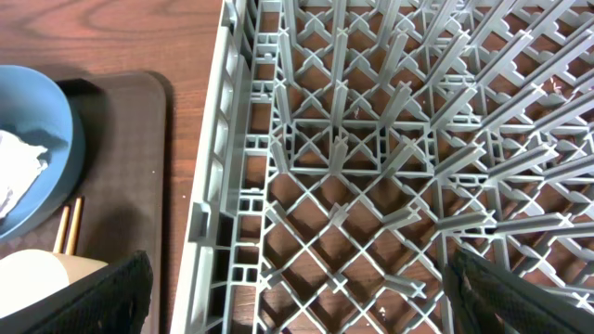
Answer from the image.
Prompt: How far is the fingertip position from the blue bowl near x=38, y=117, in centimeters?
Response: 39.9 centimeters.

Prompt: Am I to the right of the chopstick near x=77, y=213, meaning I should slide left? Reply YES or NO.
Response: YES.

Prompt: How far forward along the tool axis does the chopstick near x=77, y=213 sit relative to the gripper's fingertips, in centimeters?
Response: 19.7 centimeters.

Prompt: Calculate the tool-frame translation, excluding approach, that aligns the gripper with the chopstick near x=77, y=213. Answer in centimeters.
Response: Left: 23.5 centimeters; down: 10.9 centimeters.

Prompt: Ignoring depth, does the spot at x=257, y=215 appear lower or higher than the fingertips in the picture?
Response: Higher.

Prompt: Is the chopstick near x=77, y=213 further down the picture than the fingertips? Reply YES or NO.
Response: NO.

